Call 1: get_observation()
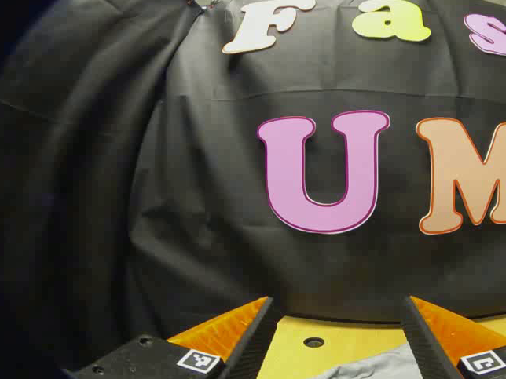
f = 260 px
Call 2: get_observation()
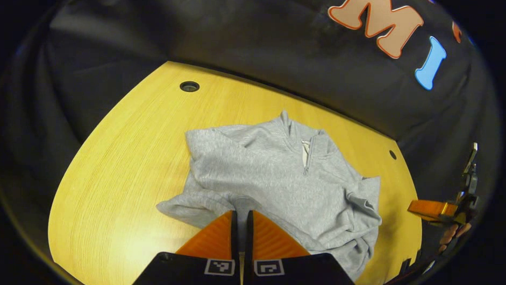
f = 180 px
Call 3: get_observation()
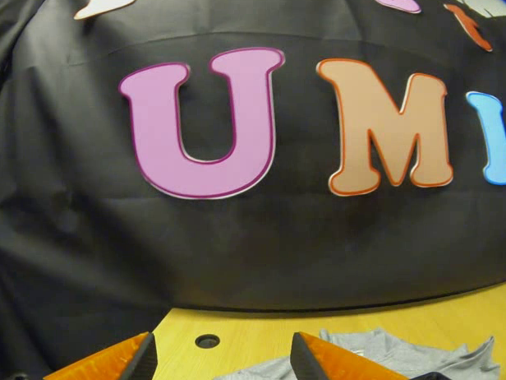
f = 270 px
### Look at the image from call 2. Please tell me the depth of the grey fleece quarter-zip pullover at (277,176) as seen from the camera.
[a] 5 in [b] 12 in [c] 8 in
[b]

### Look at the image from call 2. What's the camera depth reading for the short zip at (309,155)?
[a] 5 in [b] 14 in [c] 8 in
[b]

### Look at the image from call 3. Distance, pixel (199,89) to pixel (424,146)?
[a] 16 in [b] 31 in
[a]

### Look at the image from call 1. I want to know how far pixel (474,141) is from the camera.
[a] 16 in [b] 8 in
[a]

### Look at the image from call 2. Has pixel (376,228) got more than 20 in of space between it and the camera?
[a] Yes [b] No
[b]

